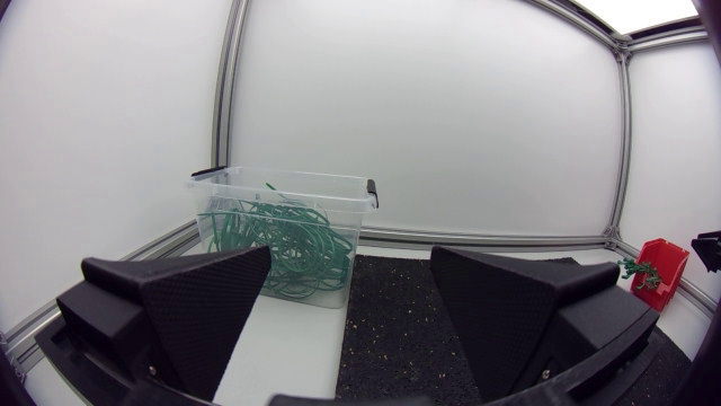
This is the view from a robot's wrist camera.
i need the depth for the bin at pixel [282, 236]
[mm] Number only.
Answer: 322
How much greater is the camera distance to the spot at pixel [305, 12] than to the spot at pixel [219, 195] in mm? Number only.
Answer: 240
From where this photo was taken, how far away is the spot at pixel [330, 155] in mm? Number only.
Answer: 622
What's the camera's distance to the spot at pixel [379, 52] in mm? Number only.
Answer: 567
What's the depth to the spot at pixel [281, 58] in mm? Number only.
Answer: 586
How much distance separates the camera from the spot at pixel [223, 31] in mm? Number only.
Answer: 530
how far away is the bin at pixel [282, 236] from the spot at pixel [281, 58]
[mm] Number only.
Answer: 481
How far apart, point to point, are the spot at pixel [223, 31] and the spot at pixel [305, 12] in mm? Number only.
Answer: 225
